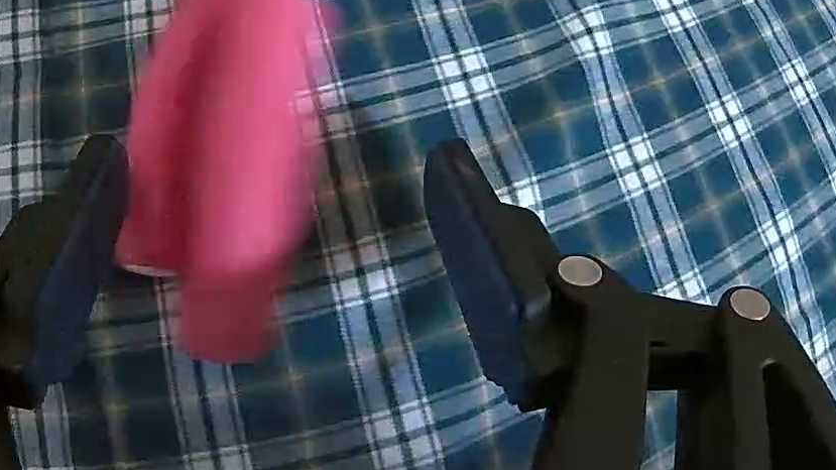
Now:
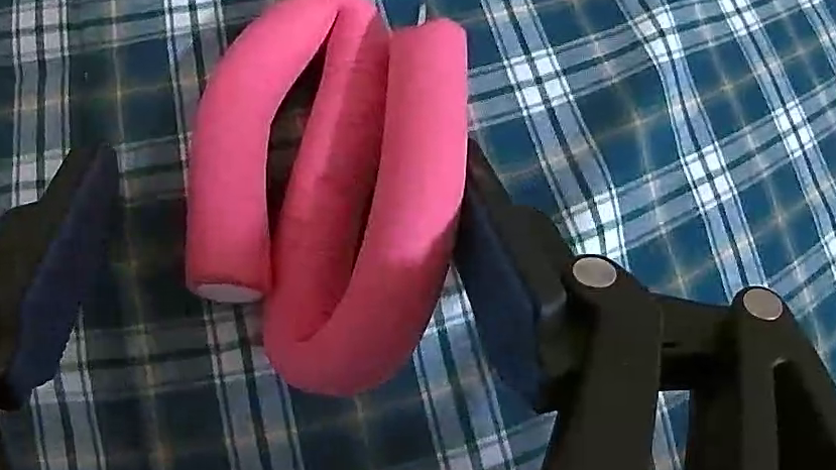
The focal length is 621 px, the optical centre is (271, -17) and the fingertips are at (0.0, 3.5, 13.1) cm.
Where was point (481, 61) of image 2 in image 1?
[411, 58]
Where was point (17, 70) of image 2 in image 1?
out of view
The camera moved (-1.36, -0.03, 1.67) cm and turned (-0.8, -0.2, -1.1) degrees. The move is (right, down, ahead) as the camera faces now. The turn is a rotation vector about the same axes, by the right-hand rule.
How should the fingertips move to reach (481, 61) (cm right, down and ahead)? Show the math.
Same point in image 1: (411, 58)
Lens distortion: too large to triangulate
Estimated depth ≈ 14.0 cm
Right of the camera ≈ 5.0 cm
Down from the camera ≈ 1.8 cm
Offset = (right, down, depth) - fingertips = (5.0, 1.8, 14.0) - (0.0, 3.5, 13.1) = (5.0, -1.7, 0.9) cm
Between the fingers? maybe
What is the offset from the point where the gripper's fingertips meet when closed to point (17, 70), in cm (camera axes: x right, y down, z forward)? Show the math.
Same point in image 1: out of view, so can't triangulate
Estimated depth ≈ 13.8 cm
Right of the camera ≈ -6.0 cm
Down from the camera ≈ 2.1 cm
Offset = (right, down, depth) - fingertips = (-6.0, 2.1, 13.8) - (0.0, 3.5, 13.1) = (-6.0, -1.4, 0.7) cm
Between the fingers? no
